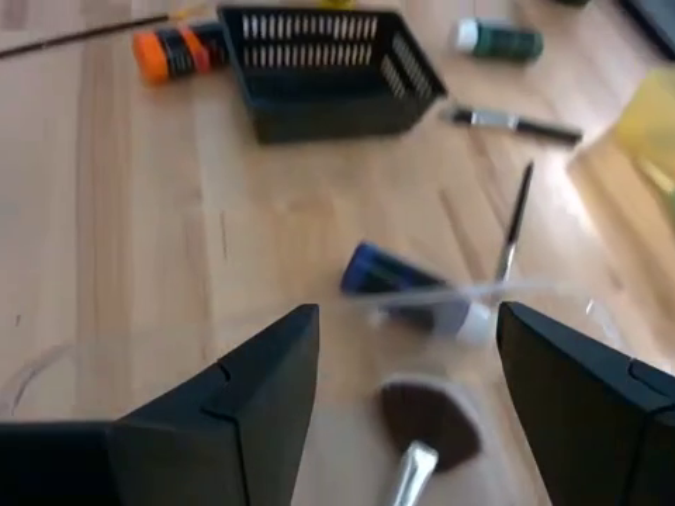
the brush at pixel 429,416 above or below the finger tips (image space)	Below.
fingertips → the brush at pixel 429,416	6.5 inches.
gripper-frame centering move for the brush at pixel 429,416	0.7 inches to the right; 4.7 inches down.
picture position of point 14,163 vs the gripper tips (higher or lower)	Higher.
